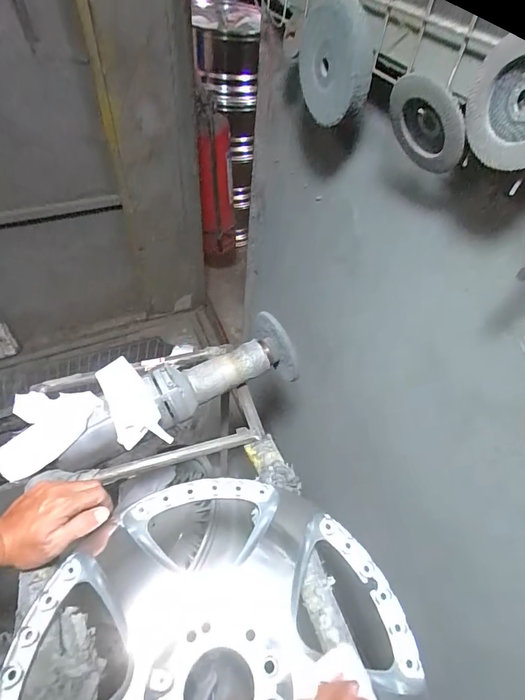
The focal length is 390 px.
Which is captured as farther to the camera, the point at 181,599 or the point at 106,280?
the point at 106,280

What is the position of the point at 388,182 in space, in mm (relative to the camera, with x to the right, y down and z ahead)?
(184, -245, 566)

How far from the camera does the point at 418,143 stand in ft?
1.343

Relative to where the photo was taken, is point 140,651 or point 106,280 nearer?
point 140,651

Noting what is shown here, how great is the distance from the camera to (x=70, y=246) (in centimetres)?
143.9

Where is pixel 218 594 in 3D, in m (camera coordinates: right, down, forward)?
(-0.053, 0.295, 0.468)

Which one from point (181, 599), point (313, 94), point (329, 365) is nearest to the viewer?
point (181, 599)

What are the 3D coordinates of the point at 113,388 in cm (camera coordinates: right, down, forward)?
(-21.2, 5.5, 55.2)

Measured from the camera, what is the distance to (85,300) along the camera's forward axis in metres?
1.535

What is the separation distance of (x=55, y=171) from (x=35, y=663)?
1324mm

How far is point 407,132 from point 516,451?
379mm

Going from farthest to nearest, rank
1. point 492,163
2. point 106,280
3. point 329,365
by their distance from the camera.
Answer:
point 106,280, point 329,365, point 492,163

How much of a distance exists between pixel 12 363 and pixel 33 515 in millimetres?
1190

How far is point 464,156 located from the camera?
0.366 m

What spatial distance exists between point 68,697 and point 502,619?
542mm

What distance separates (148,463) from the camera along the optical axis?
0.563 metres

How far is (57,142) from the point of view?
1159mm

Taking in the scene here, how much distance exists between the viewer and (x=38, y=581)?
453 mm

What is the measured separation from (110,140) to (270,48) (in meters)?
0.627

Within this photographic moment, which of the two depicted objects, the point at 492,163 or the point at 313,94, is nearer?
the point at 492,163

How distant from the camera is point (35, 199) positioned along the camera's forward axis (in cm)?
134.8

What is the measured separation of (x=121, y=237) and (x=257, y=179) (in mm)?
786

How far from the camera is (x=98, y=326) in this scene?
61.34 inches
